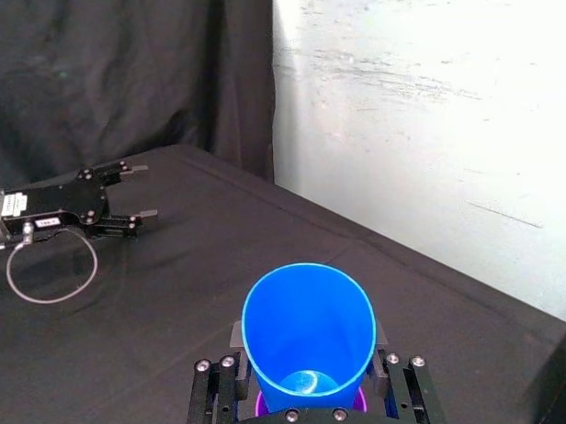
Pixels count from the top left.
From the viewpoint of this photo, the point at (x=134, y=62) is 0.75m away.
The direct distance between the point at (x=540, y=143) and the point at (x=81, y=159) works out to 0.87m.
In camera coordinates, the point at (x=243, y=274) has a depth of 0.46m.
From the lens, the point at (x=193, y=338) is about 0.37m away.
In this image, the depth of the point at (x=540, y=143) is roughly 0.55m.
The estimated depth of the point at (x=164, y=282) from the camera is 0.45m.
